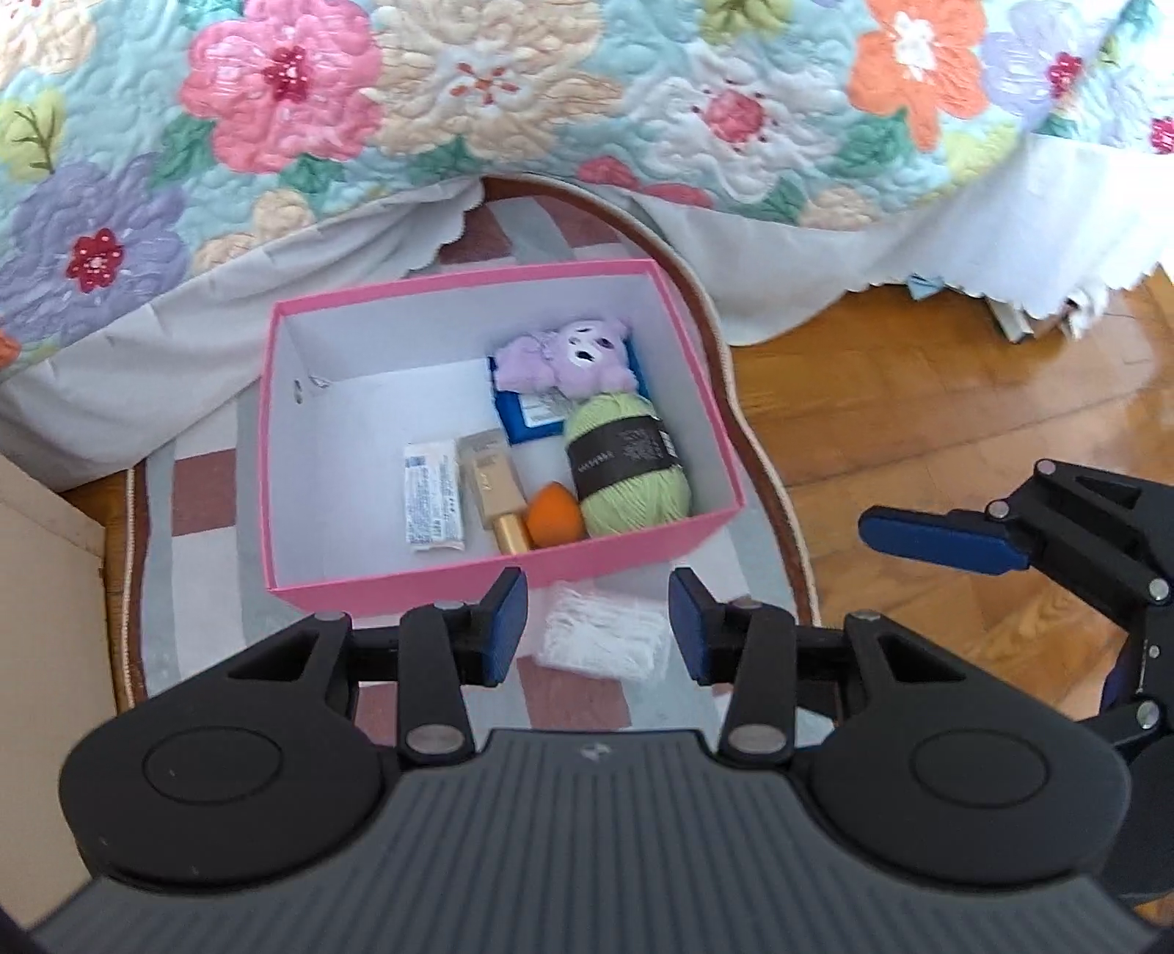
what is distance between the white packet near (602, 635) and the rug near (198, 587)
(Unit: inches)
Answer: Looks like 12.5 inches.
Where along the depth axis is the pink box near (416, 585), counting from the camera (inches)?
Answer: 11.8 inches, roughly.
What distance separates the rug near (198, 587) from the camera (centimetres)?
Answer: Roughly 33.7 centimetres from the viewpoint.
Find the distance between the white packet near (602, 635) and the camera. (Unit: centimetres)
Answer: It's roughly 35.8 centimetres from the lens.
